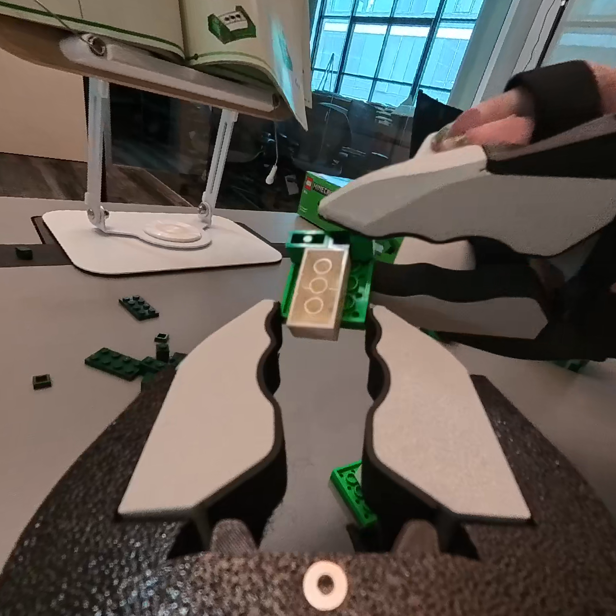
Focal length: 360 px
Q: What's the distance from my viewpoint to the tabletop at x=29, y=438?
A: 17.6 cm.
Q: What's the distance from my viewpoint to pixel x=38, y=164?
A: 297.3 cm.
Q: What's the distance from my viewpoint to the small green-and-tan lego assembly at x=317, y=293?
A: 12.2 cm.
Q: What's the distance from my viewpoint to pixel x=147, y=352?
A: 25.3 cm.
Q: What's the distance from my viewpoint to pixel x=231, y=409?
A: 8.2 cm.
Q: What's the distance from my viewpoint to pixel x=518, y=165?
A: 10.3 cm.
Q: Looking at this photo, what's the depth of pixel x=73, y=195?
A: 253.4 cm.
